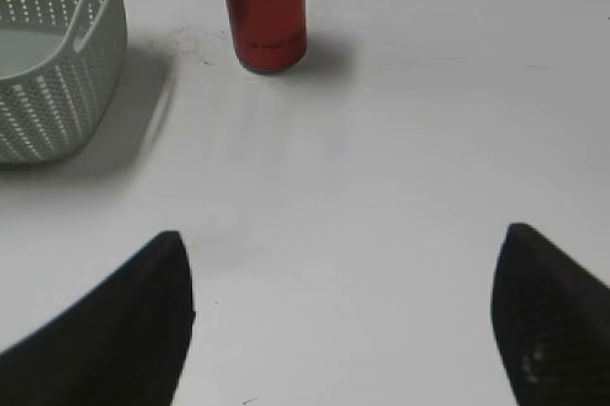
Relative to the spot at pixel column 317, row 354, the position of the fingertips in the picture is higher.
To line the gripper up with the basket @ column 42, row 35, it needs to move 9 inches to the left.
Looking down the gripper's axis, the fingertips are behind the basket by 14 inches.
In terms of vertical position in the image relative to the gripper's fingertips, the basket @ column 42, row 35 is further up.
